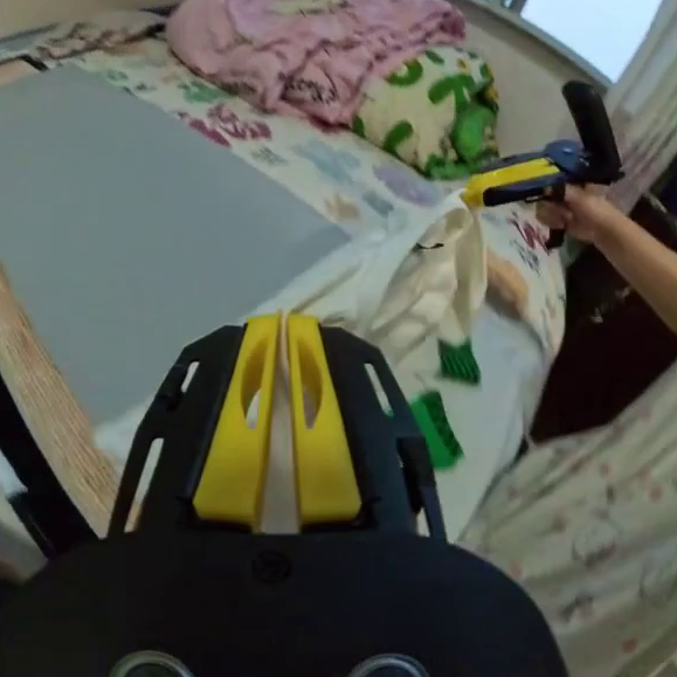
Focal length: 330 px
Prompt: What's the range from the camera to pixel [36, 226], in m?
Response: 0.354 m.

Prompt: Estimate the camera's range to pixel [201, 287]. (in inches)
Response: 16.7 in.

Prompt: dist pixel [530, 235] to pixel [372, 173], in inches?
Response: 24.7 in.

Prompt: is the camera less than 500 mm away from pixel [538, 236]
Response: Nope.

